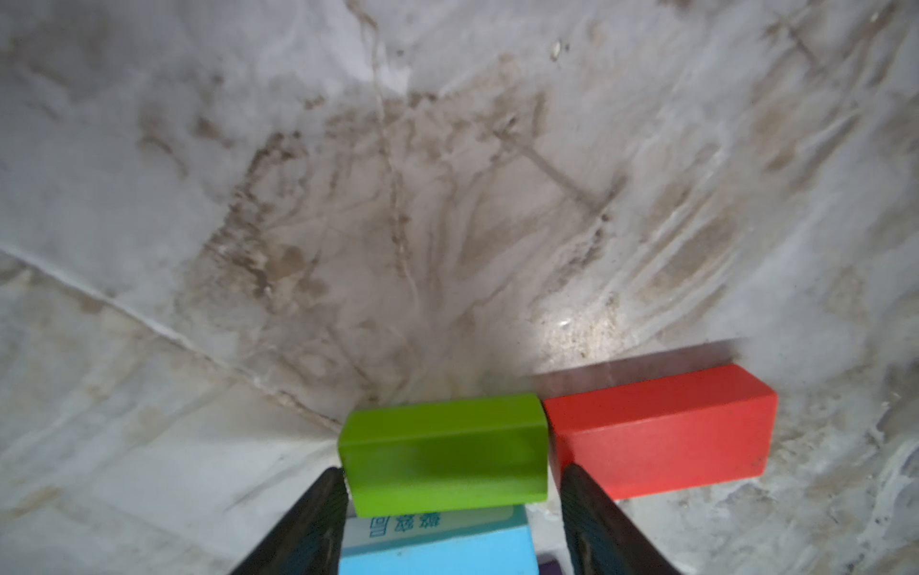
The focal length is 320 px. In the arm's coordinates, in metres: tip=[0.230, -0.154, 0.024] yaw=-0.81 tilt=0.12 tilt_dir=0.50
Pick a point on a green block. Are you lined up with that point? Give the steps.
Green block: pixel (442, 447)
Where the gripper would land: (453, 480)
Offset right in the image ~ -0.004 m
Offset up in the image ~ 0.012 m
Image right, in the arm's axes = (cos(yaw), sin(yaw)) = (cos(-0.81), sin(-0.81)) = (0.689, -0.724)
Image up, in the arm's axes = (-sin(yaw), cos(yaw)) = (0.724, 0.689)
Move = offset right * image right + offset up * image up = -0.004 * (0.689, -0.724) + 0.012 * (0.724, 0.689) = (0.006, 0.011) m
Target = tip + move = (0.230, -0.154) + (0.006, 0.011) = (0.236, -0.143) m
Length of the move = sqrt(0.006**2 + 0.011**2) = 0.013 m
Lined up (within 0.02 m)? 0.013 < 0.02, so yes
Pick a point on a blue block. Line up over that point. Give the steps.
Blue block: pixel (438, 555)
Where the gripper would land: (453, 480)
Offset right in the image ~ -0.006 m
Offset up in the image ~ -0.033 m
Image right, in the arm's axes = (cos(yaw), sin(yaw)) = (cos(-0.81), sin(-0.81)) = (0.689, -0.724)
Image up, in the arm's axes = (-sin(yaw), cos(yaw)) = (0.724, 0.689)
Move = offset right * image right + offset up * image up = -0.006 * (0.689, -0.724) + (-0.033) * (0.724, 0.689) = (-0.028, -0.018) m
Target = tip + move = (0.230, -0.154) + (-0.028, -0.018) = (0.202, -0.172) m
Length of the move = sqrt((-0.028)**2 + (-0.018)**2) = 0.033 m
Lined up already (within 0.02 m)? 0.033 >= 0.02, so no
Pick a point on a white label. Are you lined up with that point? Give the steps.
White label: pixel (438, 525)
Where the gripper would land: (453, 480)
Offset right in the image ~ -0.006 m
Offset up in the image ~ -0.025 m
Image right, in the arm's axes = (cos(yaw), sin(yaw)) = (cos(-0.81), sin(-0.81)) = (0.689, -0.724)
Image up, in the arm's axes = (-sin(yaw), cos(yaw)) = (0.724, 0.689)
Move = offset right * image right + offset up * image up = -0.006 * (0.689, -0.724) + (-0.025) * (0.724, 0.689) = (-0.022, -0.013) m
Target = tip + move = (0.230, -0.154) + (-0.022, -0.013) = (0.208, -0.167) m
Length of the move = sqrt((-0.022)**2 + (-0.013)**2) = 0.026 m
Lined up (within 0.02 m)? 0.026 >= 0.02, so no
